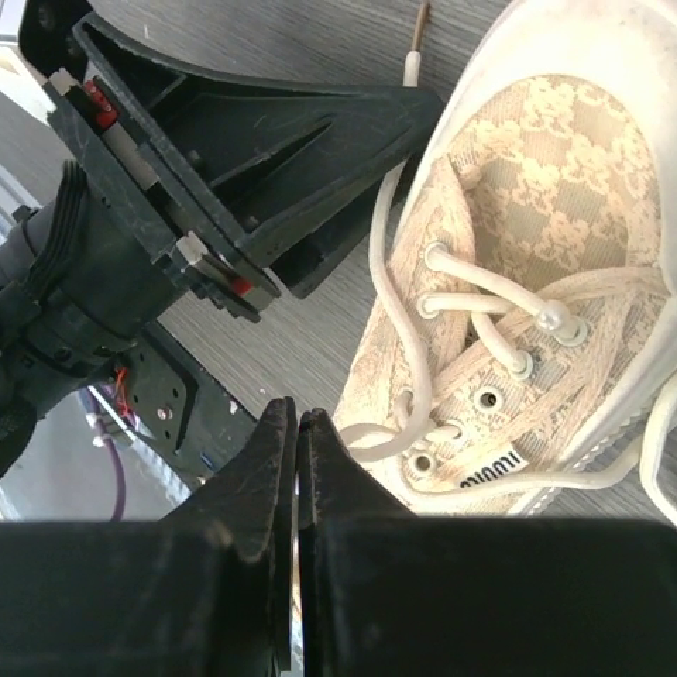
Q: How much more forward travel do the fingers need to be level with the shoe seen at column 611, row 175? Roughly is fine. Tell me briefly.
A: Approx. 5 centimeters.
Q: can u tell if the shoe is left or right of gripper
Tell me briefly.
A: Easy: right.
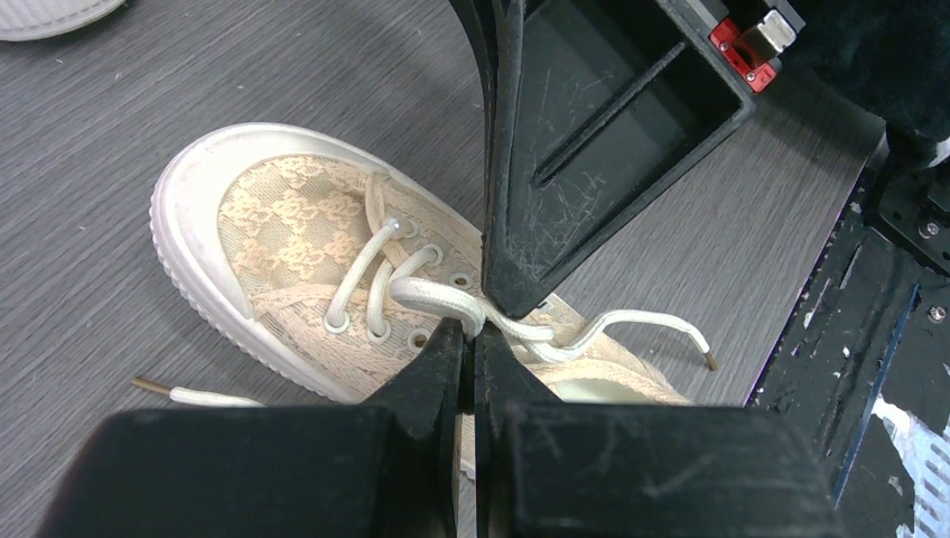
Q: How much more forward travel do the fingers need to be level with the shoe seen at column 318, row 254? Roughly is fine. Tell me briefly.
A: Approx. 5 centimeters.
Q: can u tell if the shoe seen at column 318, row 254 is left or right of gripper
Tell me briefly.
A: Easy: left.
